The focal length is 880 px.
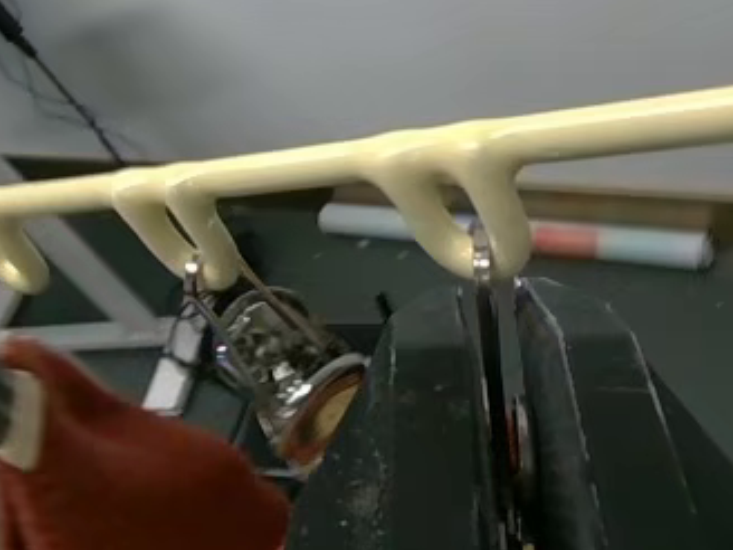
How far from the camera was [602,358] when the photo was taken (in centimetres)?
7.6

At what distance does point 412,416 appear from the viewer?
0.07 m

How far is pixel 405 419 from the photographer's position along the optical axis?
7.1 cm

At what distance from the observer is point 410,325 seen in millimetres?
85

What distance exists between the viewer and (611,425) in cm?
6.9

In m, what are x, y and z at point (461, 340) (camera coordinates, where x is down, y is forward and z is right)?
(0.006, 0.080, 0.009)

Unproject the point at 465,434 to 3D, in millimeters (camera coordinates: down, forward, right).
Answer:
(12, 68, 8)

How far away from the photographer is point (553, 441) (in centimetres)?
7.3

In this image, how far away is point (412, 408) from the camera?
7.2 centimetres

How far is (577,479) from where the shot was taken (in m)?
0.07

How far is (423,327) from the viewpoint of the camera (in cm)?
8.5
